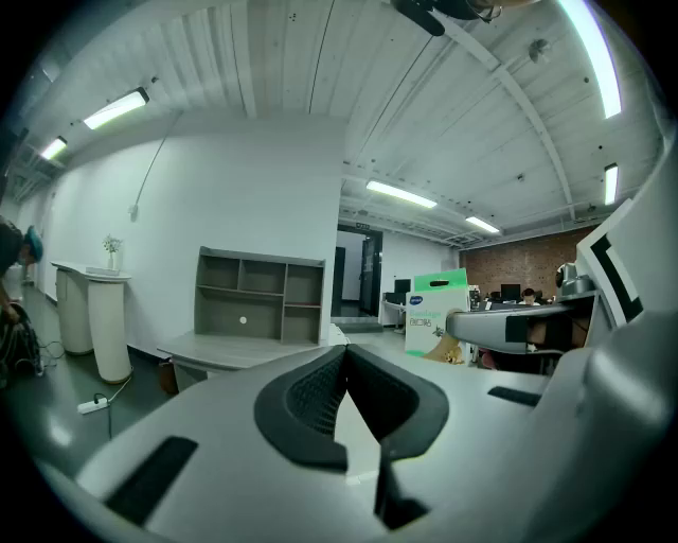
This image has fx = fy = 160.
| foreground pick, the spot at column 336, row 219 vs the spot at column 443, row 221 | spot at column 336, row 219 |
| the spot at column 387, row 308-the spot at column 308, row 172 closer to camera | spot at column 308, row 172 |
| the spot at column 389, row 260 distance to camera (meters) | 4.51 |
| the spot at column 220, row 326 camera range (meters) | 1.00 |
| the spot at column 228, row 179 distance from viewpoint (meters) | 1.05 |
